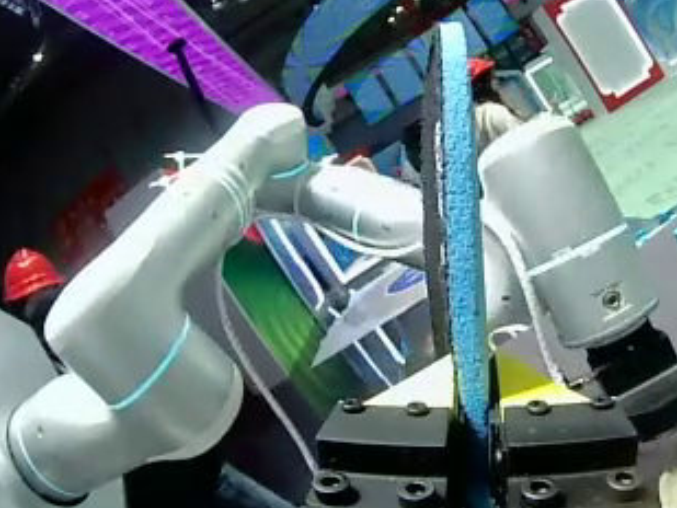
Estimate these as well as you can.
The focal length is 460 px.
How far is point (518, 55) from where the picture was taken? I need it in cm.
733 cm

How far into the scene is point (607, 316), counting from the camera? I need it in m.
0.31 m

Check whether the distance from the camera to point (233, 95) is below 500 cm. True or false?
False

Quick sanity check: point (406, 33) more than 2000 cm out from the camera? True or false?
False

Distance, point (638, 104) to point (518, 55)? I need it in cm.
240 cm

